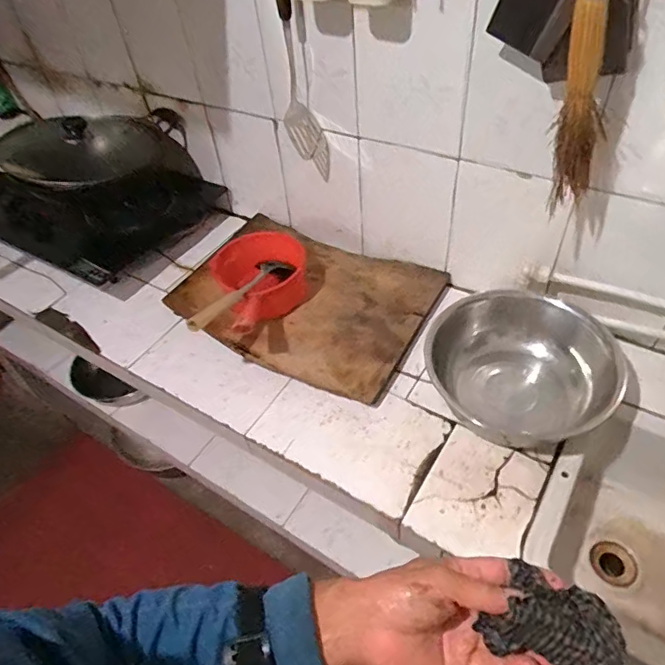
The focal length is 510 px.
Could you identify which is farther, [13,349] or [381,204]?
[13,349]

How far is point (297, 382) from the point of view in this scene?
3.160 ft

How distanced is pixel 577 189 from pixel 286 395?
1.929 ft

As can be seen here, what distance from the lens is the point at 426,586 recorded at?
39.3 cm

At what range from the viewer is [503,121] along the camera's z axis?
83.1 centimetres

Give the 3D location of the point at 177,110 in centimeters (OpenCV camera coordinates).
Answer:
(-38.4, -55.0, 126.6)

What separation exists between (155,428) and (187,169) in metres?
0.748

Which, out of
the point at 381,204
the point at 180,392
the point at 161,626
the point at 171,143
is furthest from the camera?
the point at 171,143

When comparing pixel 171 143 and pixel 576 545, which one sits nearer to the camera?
pixel 576 545

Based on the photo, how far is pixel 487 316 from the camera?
91.5 centimetres

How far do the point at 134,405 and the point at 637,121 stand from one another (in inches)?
54.16

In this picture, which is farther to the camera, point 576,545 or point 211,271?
point 211,271

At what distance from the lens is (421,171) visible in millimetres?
1017

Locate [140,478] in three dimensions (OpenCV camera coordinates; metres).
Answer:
(-0.608, 0.462, 1.618)

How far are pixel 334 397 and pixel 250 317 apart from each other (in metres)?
0.212

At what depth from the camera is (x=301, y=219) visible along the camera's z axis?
126.8cm

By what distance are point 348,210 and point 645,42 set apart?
0.656 metres

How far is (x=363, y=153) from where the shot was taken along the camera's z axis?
105.3 cm

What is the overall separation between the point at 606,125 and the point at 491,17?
223 mm

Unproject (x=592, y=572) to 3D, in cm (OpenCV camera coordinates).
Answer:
(43.8, 40.5, 86.2)

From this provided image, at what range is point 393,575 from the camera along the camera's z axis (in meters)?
0.414

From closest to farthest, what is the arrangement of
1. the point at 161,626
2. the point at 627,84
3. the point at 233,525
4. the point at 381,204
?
the point at 161,626
the point at 627,84
the point at 381,204
the point at 233,525

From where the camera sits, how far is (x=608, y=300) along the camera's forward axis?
0.917 m
